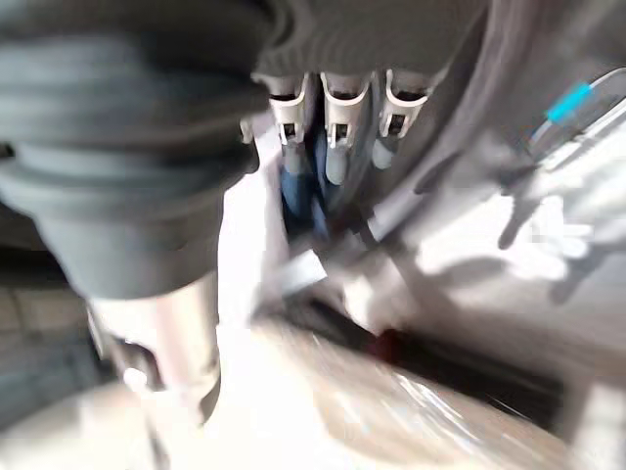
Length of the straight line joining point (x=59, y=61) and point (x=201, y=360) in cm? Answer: 7.3 centimeters
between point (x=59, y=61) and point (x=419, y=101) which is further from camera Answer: Point (x=419, y=101)
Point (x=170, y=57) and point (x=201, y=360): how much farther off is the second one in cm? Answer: 4.1 centimeters
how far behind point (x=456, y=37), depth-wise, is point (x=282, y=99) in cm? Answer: 5.2 centimeters
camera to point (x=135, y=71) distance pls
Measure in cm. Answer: 4.5 centimeters
